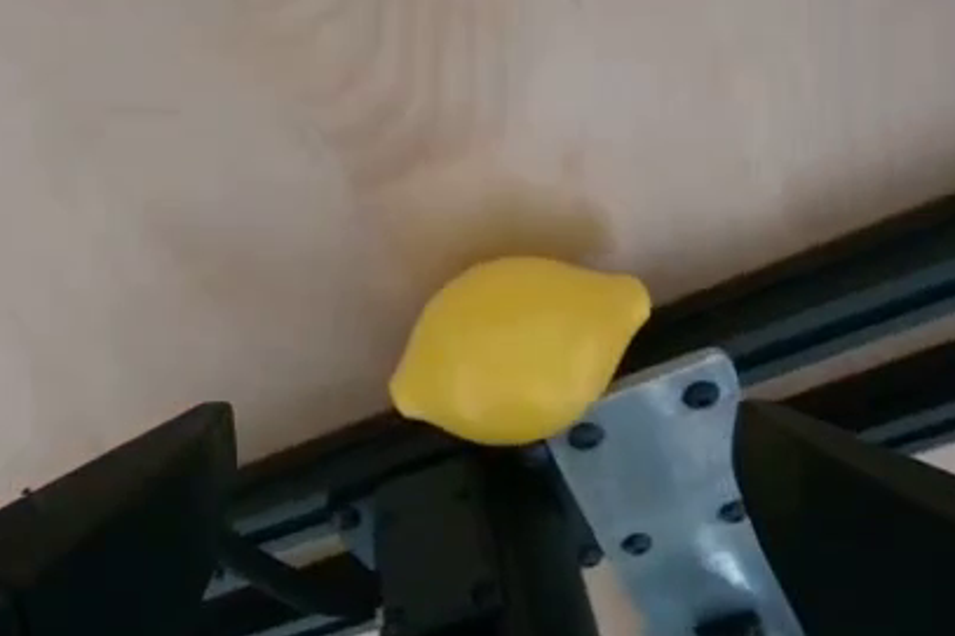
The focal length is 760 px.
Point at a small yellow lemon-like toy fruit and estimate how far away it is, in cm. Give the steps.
Position in the image: (524, 332)
Edge pixels: (427, 305), (607, 385)
Size in the image = √((607 - 427)² + (385 - 305)²) = 197 px
Actual size ≈ 4.9 cm
Distance from the camera = focal length · actual size / size in the image = 760 · 4.9 / 197 = 18.9 cm
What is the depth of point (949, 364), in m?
0.224
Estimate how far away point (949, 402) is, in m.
0.222
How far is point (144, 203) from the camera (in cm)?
18.2
